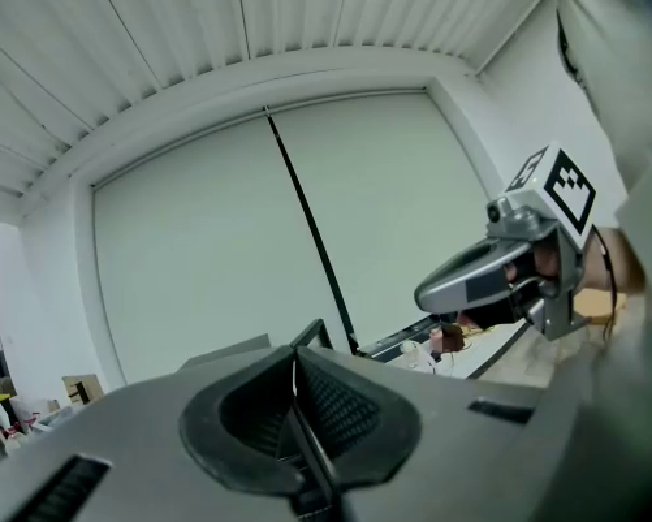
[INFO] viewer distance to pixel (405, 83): 1.55 m
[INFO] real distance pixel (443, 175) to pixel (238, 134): 1.80 m
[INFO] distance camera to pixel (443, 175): 1.61 m
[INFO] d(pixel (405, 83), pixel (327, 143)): 1.21 m
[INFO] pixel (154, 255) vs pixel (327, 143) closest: pixel (154, 255)
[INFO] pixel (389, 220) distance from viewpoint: 1.46 m
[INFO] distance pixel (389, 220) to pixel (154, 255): 1.77 m
